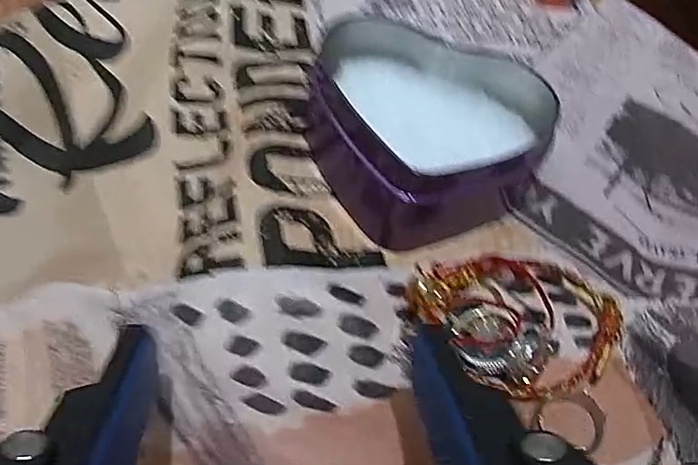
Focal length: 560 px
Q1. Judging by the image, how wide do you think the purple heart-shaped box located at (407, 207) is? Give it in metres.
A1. 0.085 m.

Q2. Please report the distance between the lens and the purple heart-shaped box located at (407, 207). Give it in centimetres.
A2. 17.2 cm.

